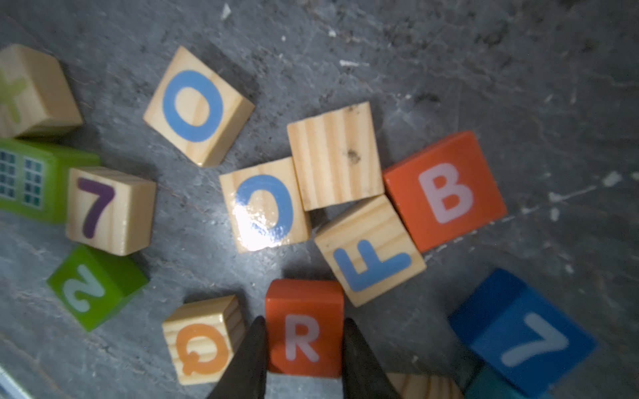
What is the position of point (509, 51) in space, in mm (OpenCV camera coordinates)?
(71, -49, 79)

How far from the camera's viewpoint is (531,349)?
77mm

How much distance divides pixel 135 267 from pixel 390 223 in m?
0.12

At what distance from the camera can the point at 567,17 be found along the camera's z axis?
0.247 ft

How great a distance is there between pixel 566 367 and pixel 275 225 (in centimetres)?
11.0

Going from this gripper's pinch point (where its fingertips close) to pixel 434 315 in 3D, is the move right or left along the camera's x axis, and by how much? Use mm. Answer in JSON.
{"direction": "right", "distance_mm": 53}

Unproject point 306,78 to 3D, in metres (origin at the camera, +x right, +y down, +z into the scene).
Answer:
(-0.001, -0.045, 0.089)

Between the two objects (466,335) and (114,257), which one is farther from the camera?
(114,257)

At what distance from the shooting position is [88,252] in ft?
0.32

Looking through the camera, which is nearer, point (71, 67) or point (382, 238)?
point (382, 238)

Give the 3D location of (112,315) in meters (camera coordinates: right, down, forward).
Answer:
(-0.097, 0.053, 0.110)

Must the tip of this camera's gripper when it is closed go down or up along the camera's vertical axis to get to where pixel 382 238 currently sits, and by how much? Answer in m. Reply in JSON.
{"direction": "up", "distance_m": 0.038}

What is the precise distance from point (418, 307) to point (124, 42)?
167mm

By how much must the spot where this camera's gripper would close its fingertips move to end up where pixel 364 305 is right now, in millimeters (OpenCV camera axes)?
(24, -7, 3)

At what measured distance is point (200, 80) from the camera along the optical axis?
0.267ft

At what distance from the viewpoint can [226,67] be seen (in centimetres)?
9.3

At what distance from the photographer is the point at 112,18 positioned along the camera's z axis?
97 mm

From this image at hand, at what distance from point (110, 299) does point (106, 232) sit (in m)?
0.03

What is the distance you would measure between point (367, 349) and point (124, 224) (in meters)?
0.10

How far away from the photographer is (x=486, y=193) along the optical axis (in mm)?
73

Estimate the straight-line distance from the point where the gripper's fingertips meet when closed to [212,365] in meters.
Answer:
0.04

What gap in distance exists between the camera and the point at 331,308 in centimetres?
8.1

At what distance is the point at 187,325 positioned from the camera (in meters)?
0.10

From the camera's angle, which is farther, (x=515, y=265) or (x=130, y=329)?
(x=130, y=329)

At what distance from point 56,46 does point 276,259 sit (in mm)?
136
